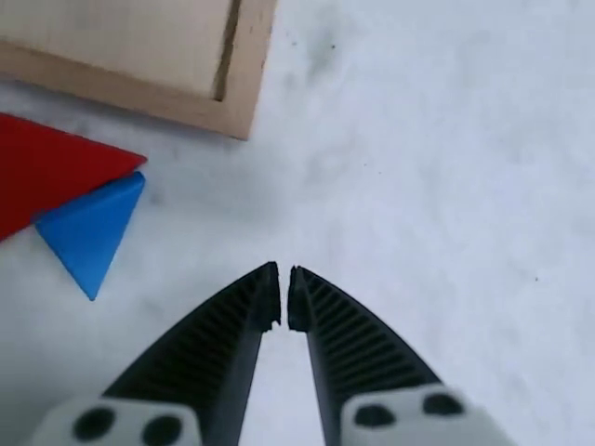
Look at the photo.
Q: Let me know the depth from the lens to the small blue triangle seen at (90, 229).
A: ~13.3cm
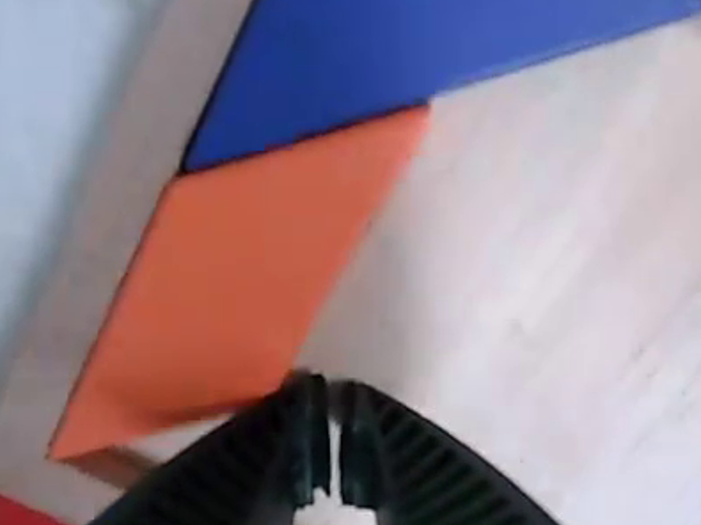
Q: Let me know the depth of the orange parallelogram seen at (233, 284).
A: ~11.2cm
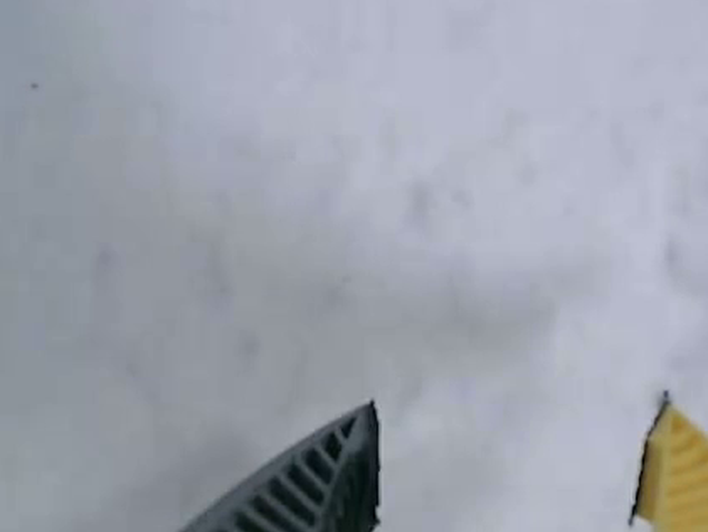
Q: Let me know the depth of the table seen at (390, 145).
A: ~15.0cm
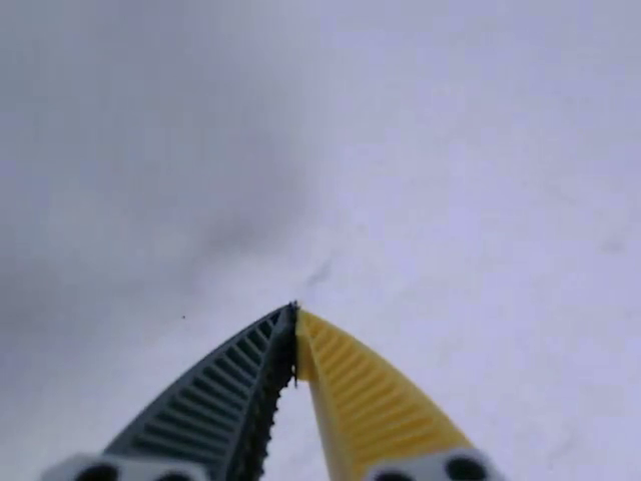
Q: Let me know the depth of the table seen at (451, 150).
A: ~15.9cm
